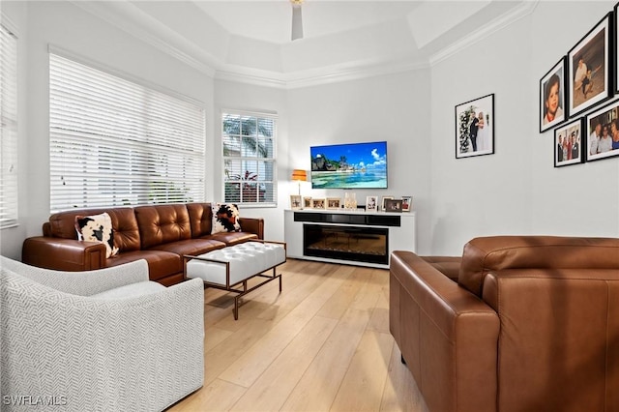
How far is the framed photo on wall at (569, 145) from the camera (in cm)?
219.5
